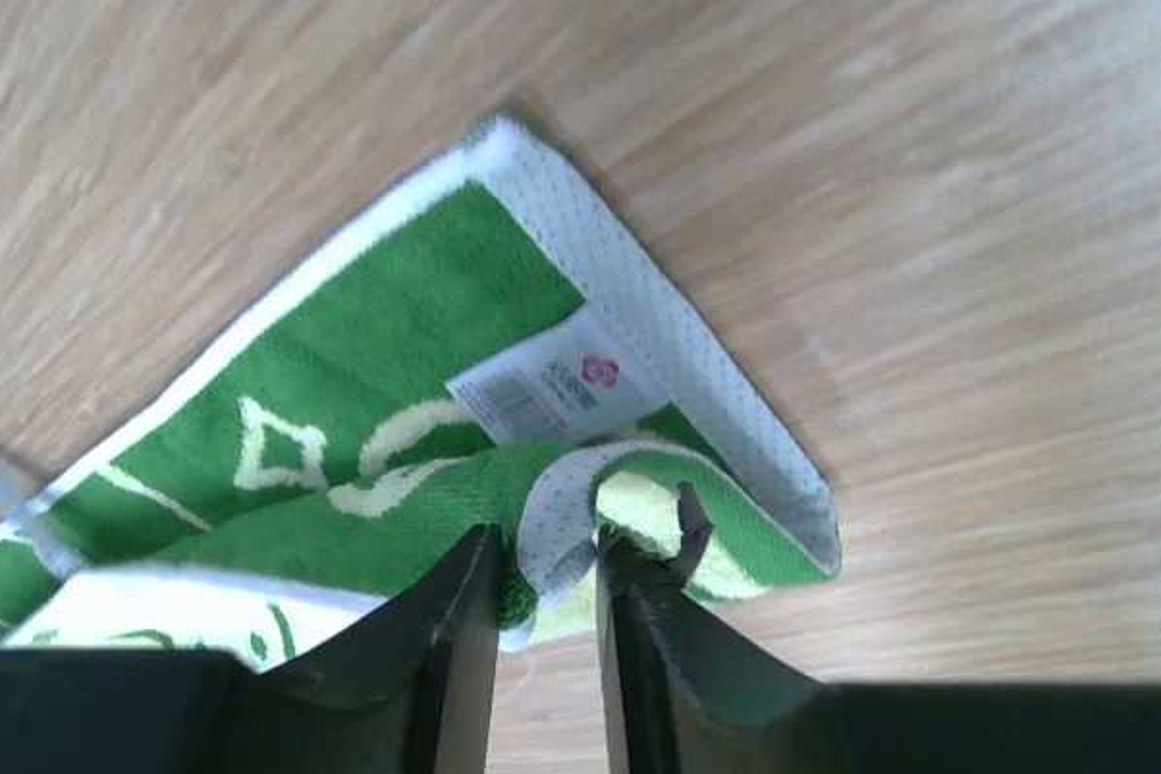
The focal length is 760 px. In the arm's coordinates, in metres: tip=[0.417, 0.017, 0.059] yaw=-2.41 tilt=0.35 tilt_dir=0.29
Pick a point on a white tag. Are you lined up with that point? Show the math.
White tag: pixel (567, 385)
Going straight down, the gripper lands at: (546, 534)
Offset right in the image: about -0.009 m, after correcting for the viewing angle (in raw pixels, the point is right of the landing spot)
Offset up in the image: about 0.003 m
Image right, in the arm's axes = (cos(yaw), sin(yaw)) = (cos(-2.41), sin(-2.41)) = (-0.744, -0.668)
Image up, in the arm's axes = (-sin(yaw), cos(yaw)) = (0.668, -0.744)
Move = offset right * image right + offset up * image up = -0.009 * (-0.744, -0.668) + 0.003 * (0.668, -0.744) = (0.009, 0.004) m
New position = tip + move = (0.417, 0.017) + (0.009, 0.004) = (0.426, 0.021) m
Length of the move = sqrt(0.009^2 + 0.004^2) = 0.010 m
Lined up (within 0.02 m)? 0.010 < 0.02, so yes
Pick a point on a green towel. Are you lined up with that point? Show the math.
Green towel: pixel (483, 356)
Going straight down, the gripper lands at: (546, 534)
Offset right in the image: about -0.031 m
Offset up in the image: about 0.008 m
Image right, in the arm's axes = (cos(yaw), sin(yaw)) = (cos(-2.41), sin(-2.41)) = (-0.744, -0.668)
Image up, in the arm's axes = (-sin(yaw), cos(yaw)) = (0.668, -0.744)
Move = offset right * image right + offset up * image up = -0.031 * (-0.744, -0.668) + 0.008 * (0.668, -0.744) = (0.028, 0.015) m
New position = tip + move = (0.417, 0.017) + (0.028, 0.015) = (0.445, 0.032) m
Length of the move = sqrt(0.028^2 + 0.015^2) = 0.032 m
Lined up (within 0.02 m)? 0.032 >= 0.02, so no
